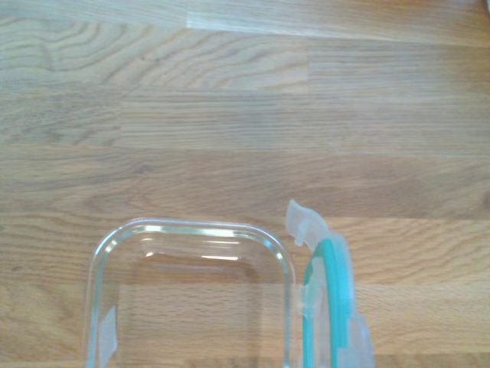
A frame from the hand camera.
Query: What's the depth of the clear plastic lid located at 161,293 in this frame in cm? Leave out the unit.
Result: 33
